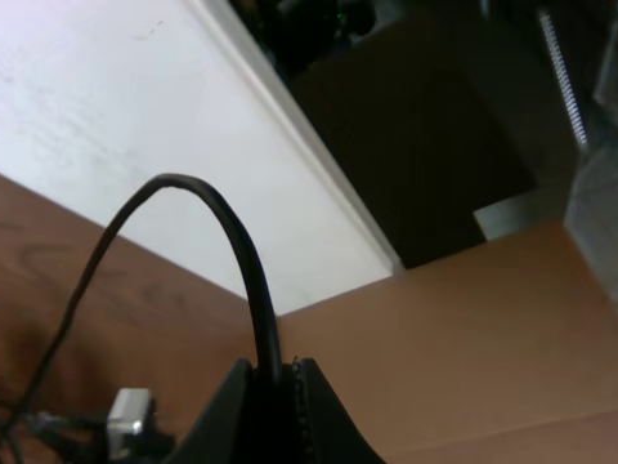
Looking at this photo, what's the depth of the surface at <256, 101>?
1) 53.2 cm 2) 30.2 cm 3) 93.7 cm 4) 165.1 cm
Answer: 1
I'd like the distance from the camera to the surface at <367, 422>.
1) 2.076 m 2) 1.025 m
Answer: 2
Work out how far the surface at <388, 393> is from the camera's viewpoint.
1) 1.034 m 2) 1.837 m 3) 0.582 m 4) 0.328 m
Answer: 1
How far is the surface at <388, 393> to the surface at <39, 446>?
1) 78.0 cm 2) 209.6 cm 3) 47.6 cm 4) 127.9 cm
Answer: 1
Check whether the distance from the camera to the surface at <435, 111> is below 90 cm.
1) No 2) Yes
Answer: 1
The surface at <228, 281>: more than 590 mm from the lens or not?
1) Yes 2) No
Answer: 1
